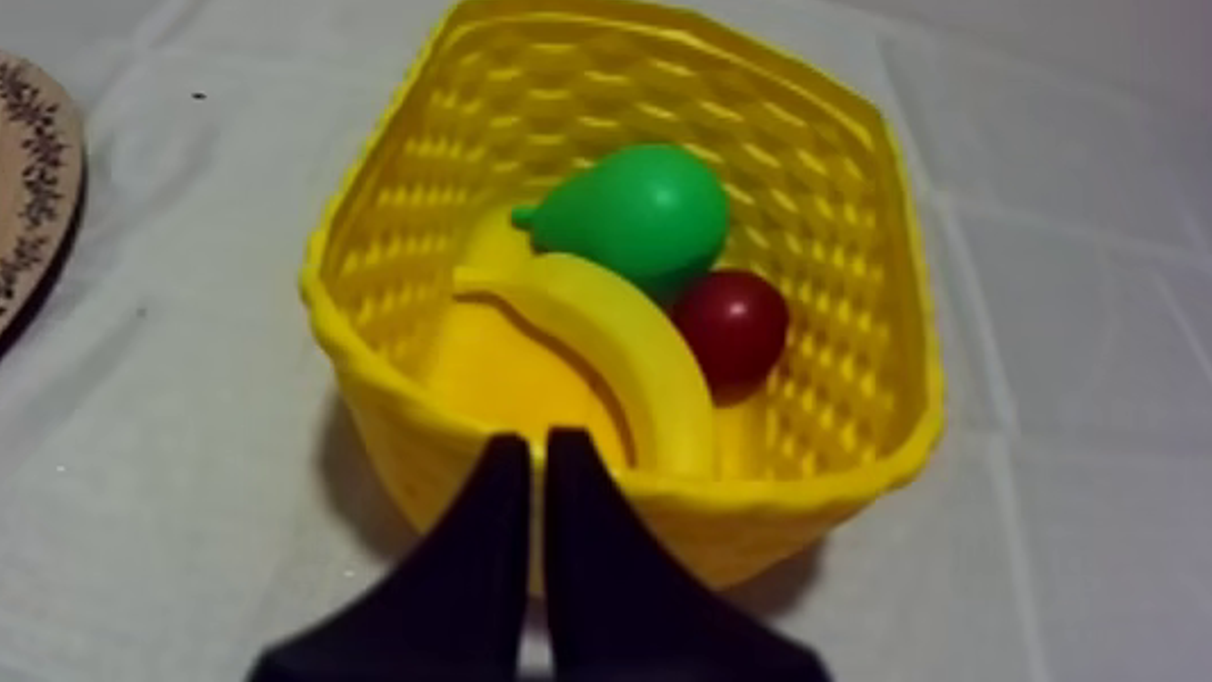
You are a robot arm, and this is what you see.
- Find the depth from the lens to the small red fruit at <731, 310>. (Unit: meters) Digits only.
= 0.324
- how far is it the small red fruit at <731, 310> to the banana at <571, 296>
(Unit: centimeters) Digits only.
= 5.9
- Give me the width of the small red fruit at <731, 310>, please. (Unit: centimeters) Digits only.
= 3.9
